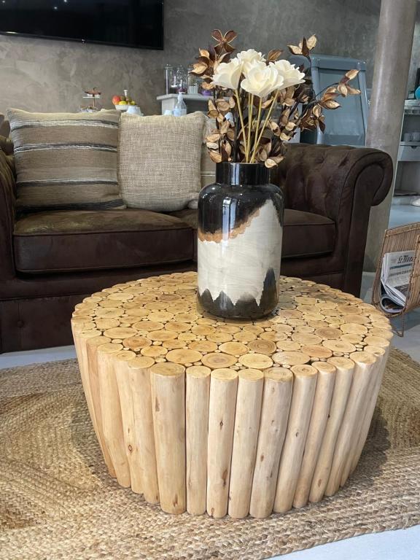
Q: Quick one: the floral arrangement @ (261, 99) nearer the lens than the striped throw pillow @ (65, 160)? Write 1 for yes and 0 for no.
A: 1
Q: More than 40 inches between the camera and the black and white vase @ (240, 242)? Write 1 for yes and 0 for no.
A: 1
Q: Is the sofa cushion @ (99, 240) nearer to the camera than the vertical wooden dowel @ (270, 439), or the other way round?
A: vertical wooden dowel
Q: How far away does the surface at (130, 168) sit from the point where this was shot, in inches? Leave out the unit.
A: 126.3
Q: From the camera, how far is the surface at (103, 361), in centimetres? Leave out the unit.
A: 169.2
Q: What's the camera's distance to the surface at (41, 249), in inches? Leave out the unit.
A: 103.5
